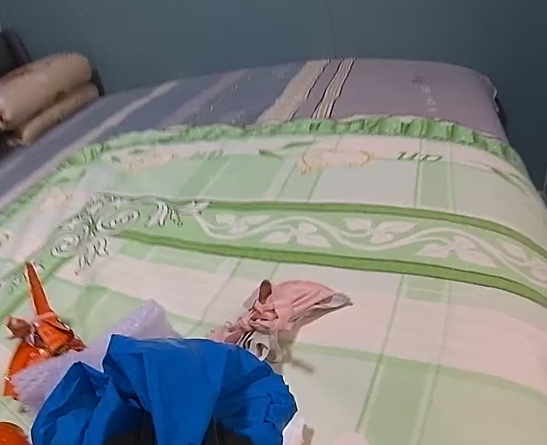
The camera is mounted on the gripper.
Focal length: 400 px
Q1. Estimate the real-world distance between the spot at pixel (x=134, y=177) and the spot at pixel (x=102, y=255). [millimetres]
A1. 240

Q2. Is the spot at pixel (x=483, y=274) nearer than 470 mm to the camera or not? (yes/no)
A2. yes

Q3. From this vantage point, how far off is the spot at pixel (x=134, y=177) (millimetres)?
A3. 683

